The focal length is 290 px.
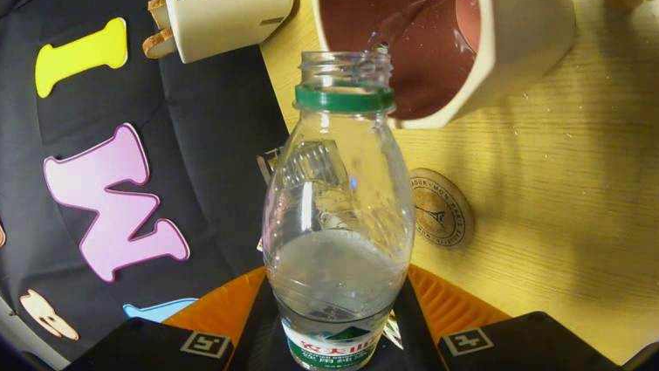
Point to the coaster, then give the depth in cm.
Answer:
(442, 209), 25.8 cm

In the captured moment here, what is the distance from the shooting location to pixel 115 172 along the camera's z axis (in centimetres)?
55.0

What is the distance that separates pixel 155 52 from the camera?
337 millimetres

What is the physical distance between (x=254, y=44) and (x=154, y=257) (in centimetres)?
66.2

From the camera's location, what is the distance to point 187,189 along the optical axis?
24.22 inches

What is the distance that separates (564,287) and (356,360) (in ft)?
0.556

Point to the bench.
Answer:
(612, 175)

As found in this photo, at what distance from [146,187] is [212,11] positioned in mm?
498

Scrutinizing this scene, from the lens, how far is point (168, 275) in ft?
2.052

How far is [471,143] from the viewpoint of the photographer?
197 mm

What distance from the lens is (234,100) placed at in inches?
24.37

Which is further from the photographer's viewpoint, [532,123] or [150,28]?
[150,28]

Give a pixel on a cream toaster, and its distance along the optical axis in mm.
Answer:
(223, 1), 261 mm

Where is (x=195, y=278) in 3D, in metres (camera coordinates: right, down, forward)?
(-0.346, 0.286, 0.649)

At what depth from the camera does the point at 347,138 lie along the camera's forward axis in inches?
3.41

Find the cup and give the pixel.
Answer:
[516,23]

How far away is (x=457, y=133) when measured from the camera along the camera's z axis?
8.05 inches

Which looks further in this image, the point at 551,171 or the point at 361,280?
the point at 551,171

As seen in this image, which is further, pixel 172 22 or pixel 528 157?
pixel 172 22

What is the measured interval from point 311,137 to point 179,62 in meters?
0.672

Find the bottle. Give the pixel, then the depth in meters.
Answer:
(337, 210), 0.093 meters

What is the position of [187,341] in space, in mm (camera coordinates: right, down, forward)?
(-47, 61, 72)
